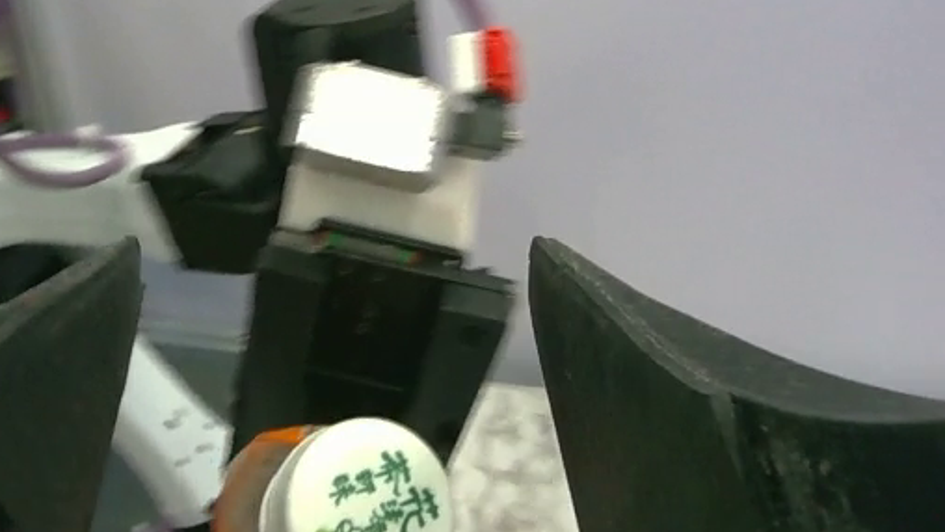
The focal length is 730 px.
Under 2 cm from my fingertips to the white cap at (356, 510)? Return a boolean. False
